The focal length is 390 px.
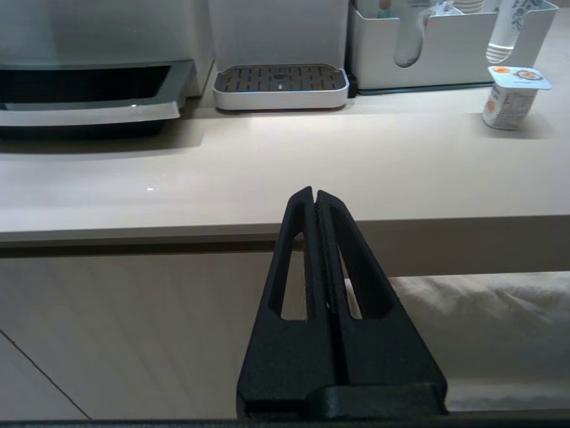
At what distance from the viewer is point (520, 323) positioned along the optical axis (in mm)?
715

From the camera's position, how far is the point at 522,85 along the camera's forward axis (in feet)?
1.534

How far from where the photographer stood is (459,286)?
0.704m

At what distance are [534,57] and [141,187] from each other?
0.590 m

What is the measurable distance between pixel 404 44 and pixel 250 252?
0.375 m

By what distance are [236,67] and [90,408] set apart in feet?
2.072

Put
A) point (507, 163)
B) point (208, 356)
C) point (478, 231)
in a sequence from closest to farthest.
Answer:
point (478, 231)
point (507, 163)
point (208, 356)

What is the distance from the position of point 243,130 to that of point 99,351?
0.368 m

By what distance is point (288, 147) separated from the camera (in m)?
0.482

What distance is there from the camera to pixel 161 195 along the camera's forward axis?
16.37 inches

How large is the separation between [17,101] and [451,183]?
0.515m

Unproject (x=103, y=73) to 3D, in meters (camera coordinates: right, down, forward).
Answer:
(-0.240, -0.185, 0.511)

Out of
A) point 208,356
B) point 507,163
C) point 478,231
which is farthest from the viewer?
point 208,356

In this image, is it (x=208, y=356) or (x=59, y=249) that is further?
(x=208, y=356)

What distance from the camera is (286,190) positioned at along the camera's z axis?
16.54 inches

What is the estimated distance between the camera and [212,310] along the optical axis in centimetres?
47.3

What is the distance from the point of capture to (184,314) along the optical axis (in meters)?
0.478

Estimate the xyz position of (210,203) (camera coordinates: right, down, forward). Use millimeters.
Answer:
(-78, -10, 405)

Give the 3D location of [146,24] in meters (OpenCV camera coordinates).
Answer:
(-0.179, -0.244, 0.502)

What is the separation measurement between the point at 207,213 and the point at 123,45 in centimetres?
28.9

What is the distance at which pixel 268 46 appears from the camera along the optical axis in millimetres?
578

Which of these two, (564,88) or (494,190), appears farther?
(564,88)

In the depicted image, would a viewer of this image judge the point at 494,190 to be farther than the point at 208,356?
No
